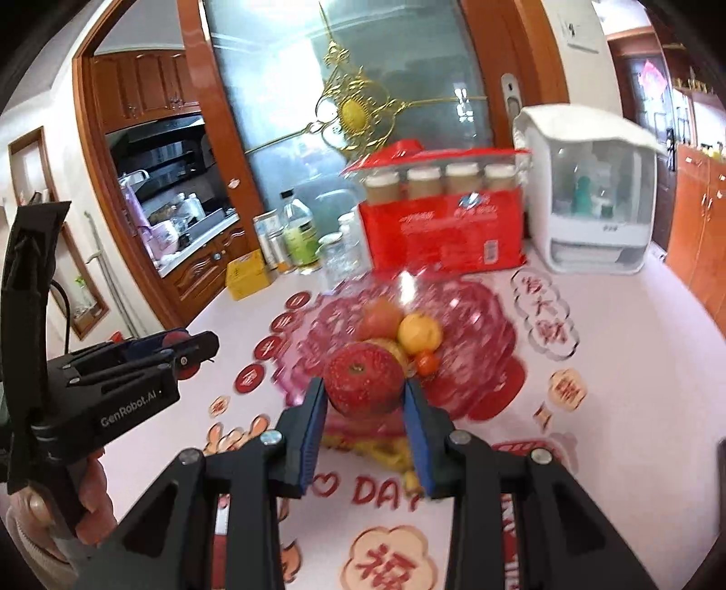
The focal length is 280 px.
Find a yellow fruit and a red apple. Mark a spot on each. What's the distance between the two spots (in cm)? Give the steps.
Yellow fruit: at (419, 332), depth ≈ 32.3 cm
Red apple: at (364, 377), depth ≈ 10.7 cm
Offset in the image plane ≈ 6.6 cm
Depth offset = 32.3 − 10.7 = 21.6 cm
Total distance = √(offset in the image plane² + depth offset²) = √(6.6² + 21.6²) = 22.6 cm
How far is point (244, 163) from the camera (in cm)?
60.0
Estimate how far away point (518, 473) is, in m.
0.063
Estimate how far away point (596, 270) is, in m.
0.382
